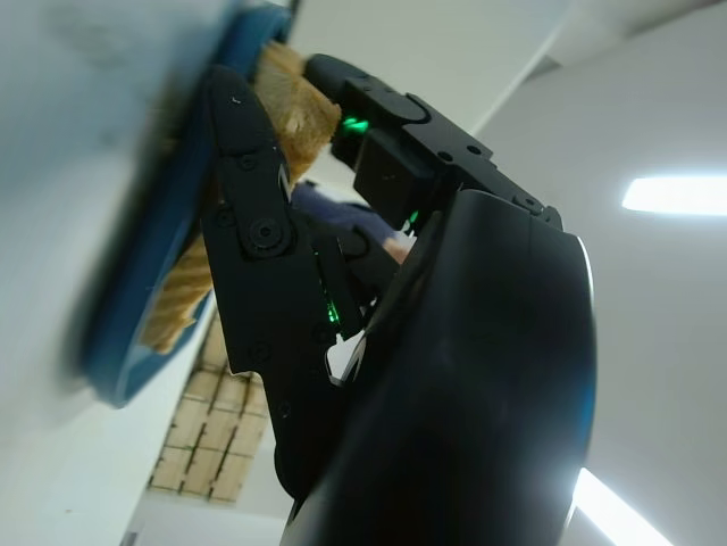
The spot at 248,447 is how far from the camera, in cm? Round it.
roughly 350 cm
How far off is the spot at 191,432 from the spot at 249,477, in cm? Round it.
roughly 76 cm
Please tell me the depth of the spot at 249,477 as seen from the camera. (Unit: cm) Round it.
roughly 353 cm
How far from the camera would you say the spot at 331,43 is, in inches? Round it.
roughly 9 in
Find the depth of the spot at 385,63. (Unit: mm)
roughly 245 mm
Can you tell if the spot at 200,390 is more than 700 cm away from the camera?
no
